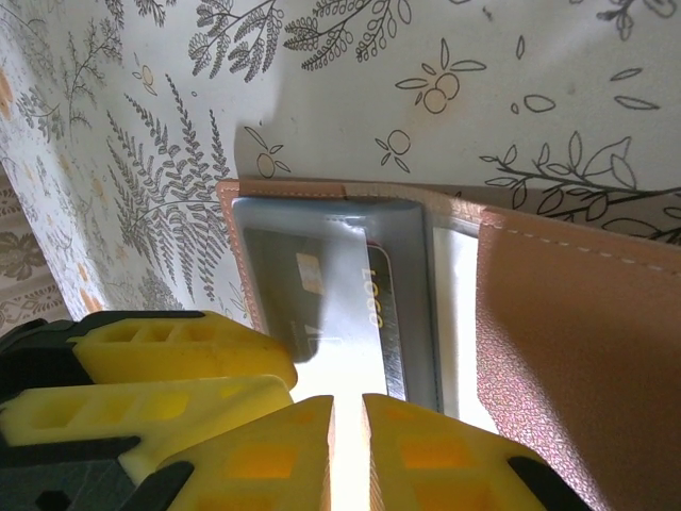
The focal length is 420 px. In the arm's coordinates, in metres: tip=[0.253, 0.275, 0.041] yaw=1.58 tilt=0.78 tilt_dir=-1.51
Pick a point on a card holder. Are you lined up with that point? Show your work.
Card holder: pixel (559, 345)
Going straight down, the gripper lands at: (396, 373)
Error right in the picture ~ 0.032 m
Error up in the picture ~ 0.025 m
Picture right, in the arm's axes = (cos(yaw), sin(yaw)) = (cos(1.58), sin(1.58)) = (-0.009, 1.000)
Picture up, in the arm's axes = (-sin(yaw), cos(yaw)) = (-1.000, -0.009)
Move = error right * picture right + error up * picture up = 0.032 * (-0.009, 1.000) + 0.025 * (-1.000, -0.009) = (-0.025, 0.032) m
New position = tip + move = (0.253, 0.275) + (-0.025, 0.032) = (0.228, 0.307) m
Distance to move = sqrt((-0.025)**2 + 0.032**2) = 0.041 m
Lined up (within 0.02 m)? 0.041 >= 0.02, so no
